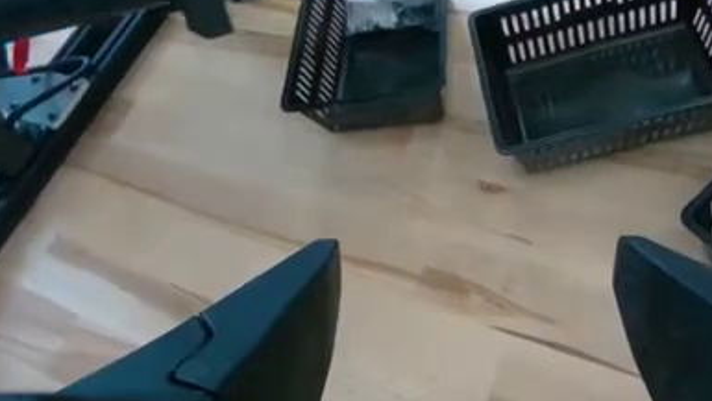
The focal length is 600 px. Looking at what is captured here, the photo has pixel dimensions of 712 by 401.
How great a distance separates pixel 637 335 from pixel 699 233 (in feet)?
0.658

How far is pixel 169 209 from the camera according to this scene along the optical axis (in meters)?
0.478

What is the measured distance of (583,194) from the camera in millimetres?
354

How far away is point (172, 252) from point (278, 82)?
0.155m

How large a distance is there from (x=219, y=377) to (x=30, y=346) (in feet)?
1.518

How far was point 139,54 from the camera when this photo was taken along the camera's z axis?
1.915 feet

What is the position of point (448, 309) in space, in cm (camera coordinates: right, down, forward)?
(5.6, 6.4, 35.5)

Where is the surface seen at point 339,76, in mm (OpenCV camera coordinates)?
(-11, -93, 454)

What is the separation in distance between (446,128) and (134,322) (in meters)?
0.254

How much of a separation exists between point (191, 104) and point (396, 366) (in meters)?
0.295

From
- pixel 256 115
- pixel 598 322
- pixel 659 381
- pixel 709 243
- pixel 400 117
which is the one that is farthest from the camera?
pixel 256 115

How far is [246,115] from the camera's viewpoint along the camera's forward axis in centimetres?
49.4

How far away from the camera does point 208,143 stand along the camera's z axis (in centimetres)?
49.6

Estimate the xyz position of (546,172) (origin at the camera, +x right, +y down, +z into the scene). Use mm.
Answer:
(121, -18, 370)

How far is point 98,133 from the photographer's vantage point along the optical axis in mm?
551

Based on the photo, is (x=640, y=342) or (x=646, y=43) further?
(x=646, y=43)

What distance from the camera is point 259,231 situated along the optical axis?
0.435 metres

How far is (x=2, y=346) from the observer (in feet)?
1.556

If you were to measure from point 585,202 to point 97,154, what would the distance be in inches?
15.94

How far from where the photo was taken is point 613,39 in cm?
38.8

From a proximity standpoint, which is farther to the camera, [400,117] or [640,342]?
[400,117]

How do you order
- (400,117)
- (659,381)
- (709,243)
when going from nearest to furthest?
(659,381) < (709,243) < (400,117)
